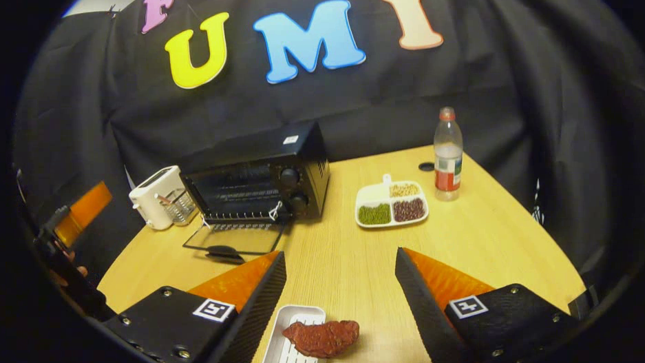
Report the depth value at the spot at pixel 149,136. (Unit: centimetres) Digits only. 75.5
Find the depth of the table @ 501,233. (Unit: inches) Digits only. 11.7
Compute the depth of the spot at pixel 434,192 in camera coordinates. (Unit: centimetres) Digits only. 47.3
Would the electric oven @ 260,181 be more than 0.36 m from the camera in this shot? yes
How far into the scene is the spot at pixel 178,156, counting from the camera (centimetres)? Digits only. 82.8
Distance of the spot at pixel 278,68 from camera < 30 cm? no
